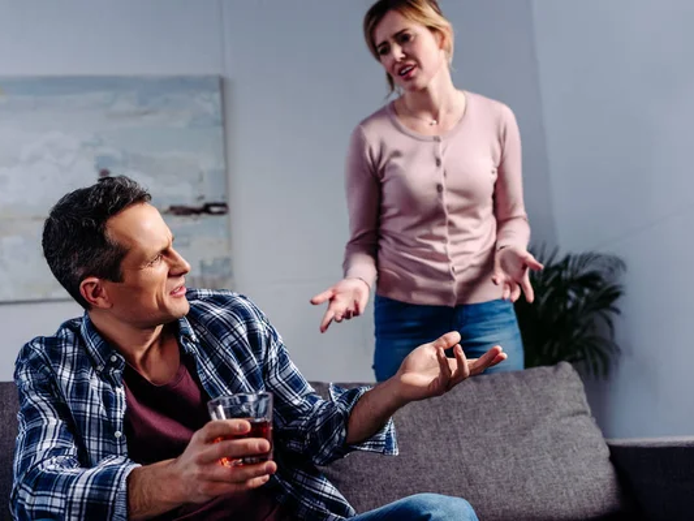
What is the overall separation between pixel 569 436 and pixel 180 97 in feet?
8.56

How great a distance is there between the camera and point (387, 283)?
240cm

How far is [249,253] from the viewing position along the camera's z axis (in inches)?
162

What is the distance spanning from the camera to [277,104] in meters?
4.23

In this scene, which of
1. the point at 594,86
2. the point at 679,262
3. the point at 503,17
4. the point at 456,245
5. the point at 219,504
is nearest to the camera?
the point at 219,504

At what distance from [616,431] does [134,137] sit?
241 centimetres

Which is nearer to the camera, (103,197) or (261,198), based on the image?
(103,197)

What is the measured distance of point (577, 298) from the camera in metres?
3.79

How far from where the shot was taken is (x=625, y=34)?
3369 millimetres

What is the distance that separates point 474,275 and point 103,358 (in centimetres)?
108

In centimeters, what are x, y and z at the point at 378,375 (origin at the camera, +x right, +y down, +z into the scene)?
(8, 31, 245)

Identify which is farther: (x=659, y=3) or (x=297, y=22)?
(x=297, y=22)

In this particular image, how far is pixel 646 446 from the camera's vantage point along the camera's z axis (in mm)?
2069

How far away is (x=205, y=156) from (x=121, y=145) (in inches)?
14.4

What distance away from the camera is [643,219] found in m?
3.33

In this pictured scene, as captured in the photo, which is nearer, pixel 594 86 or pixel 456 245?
pixel 456 245

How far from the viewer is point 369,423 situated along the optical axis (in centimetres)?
156

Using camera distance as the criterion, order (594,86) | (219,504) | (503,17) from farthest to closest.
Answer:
1. (503,17)
2. (594,86)
3. (219,504)

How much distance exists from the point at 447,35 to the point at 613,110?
1337 mm

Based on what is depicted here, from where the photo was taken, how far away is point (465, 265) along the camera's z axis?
236 centimetres

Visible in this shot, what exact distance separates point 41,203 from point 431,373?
2868 mm

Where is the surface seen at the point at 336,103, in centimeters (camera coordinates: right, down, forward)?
(-5, -73, 428)

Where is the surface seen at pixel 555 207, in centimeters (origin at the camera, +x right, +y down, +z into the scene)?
(97, -25, 427)
